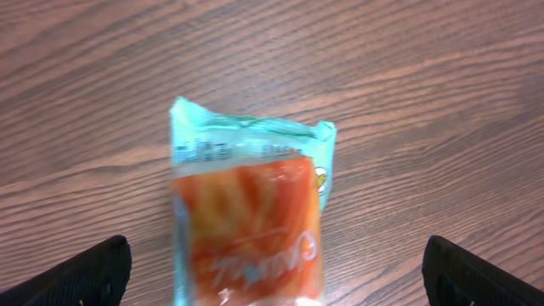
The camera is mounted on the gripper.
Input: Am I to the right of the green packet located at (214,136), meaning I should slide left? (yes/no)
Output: yes
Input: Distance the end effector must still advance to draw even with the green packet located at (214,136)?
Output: ~1.6 inches
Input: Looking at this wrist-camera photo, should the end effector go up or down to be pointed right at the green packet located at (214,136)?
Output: up
